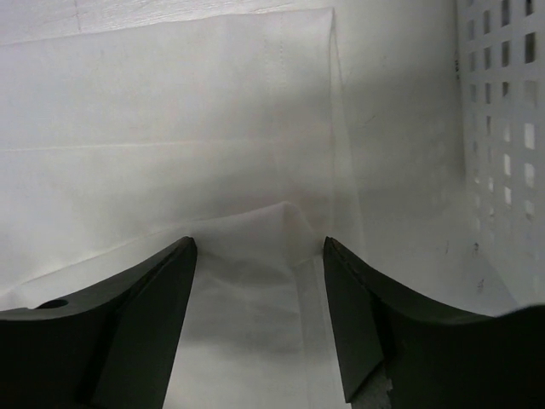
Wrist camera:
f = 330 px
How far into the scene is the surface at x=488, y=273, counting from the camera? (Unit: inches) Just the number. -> 6.5
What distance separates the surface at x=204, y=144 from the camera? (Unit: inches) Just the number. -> 5.5
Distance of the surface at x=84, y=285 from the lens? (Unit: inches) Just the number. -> 6.1
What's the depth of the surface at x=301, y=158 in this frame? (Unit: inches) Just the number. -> 5.7
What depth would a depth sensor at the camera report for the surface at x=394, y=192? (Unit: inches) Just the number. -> 5.9
